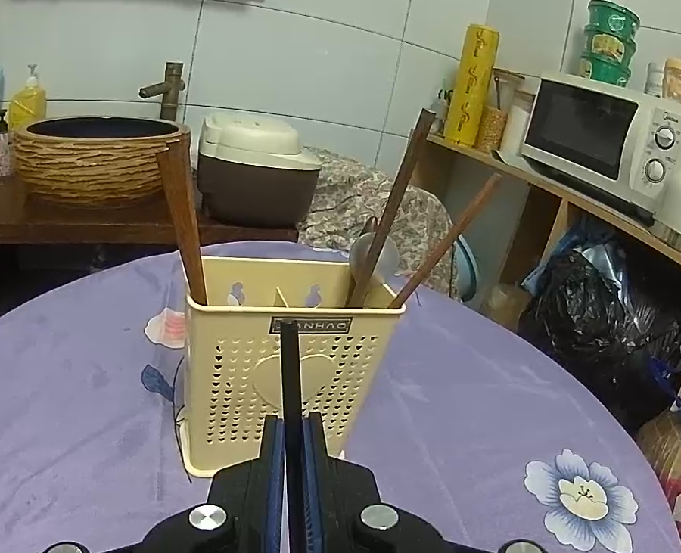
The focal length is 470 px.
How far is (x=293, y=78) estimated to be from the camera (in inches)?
47.75

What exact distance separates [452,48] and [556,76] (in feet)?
1.469

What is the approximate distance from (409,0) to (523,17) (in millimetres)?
353

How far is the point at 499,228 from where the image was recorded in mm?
1319

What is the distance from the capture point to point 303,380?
307mm

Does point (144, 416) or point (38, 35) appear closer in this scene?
point (144, 416)

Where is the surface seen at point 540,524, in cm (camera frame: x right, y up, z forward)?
(18.3, -21.3, 34.2)

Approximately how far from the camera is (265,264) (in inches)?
13.06

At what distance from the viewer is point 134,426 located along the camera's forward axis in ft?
1.130

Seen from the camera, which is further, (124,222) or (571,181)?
(571,181)

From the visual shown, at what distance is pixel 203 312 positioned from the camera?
255 millimetres

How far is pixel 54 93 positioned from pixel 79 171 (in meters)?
0.466

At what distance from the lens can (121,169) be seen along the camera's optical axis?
2.468 ft

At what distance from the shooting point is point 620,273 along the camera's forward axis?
809 mm

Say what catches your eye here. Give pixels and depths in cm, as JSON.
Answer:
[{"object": "spoon", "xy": [384, 259], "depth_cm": 33.4}, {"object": "cream perforated utensil holder", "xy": [232, 377], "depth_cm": 28.5}, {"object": "microwave", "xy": [595, 134], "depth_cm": 91.2}, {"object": "thin dark chopstick", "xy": [289, 370], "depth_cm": 14.2}, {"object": "woven basin", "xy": [104, 156], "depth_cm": 71.9}, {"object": "rice cooker", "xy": [259, 172], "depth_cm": 78.6}]

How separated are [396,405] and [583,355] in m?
0.529

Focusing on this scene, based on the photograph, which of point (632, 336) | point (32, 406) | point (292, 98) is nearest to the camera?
point (32, 406)

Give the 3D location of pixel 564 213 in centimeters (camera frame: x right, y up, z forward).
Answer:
(48.5, 14.0, 91.5)
